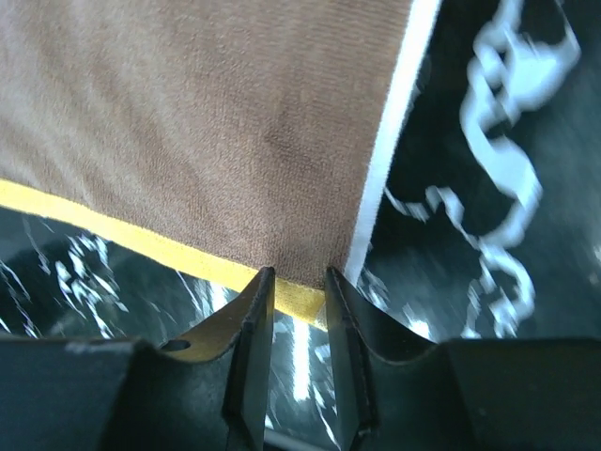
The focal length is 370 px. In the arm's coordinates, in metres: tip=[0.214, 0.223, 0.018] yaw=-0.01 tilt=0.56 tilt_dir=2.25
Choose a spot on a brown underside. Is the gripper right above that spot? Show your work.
Brown underside: pixel (211, 124)
Where the gripper would land: (304, 270)
Gap right in the image: about -0.038 m
Gap up in the image: about 0.058 m
Image right, in the arm's axes = (cos(yaw), sin(yaw)) = (cos(-0.01), sin(-0.01)) = (1.000, -0.010)
Image up, in the arm's axes = (-sin(yaw), cos(yaw)) = (0.010, 1.000)
Move = gap right * image right + gap up * image up = -0.038 * (1.000, -0.010) + 0.058 * (0.010, 1.000) = (-0.037, 0.058) m
Goal = tip + move = (0.214, 0.223) + (-0.037, 0.058) = (0.177, 0.281) m
Distance to move = sqrt((-0.037)^2 + 0.058^2) = 0.069 m
Lined up (within 0.02 m)? 0.069 >= 0.02, so no
